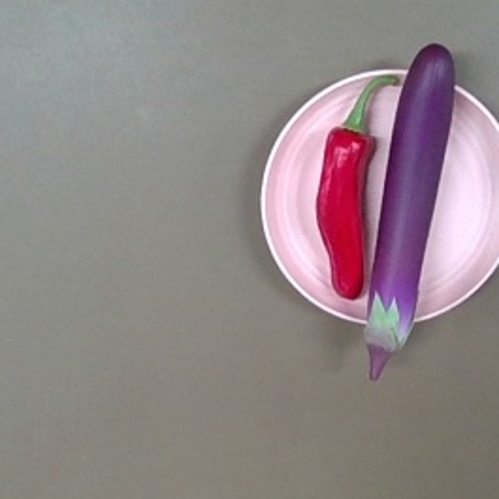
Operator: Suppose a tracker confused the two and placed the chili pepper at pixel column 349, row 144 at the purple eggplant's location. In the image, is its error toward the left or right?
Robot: right
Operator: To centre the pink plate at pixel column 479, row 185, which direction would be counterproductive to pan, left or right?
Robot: left
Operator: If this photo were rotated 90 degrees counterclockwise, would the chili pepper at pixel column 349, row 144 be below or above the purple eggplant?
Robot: below
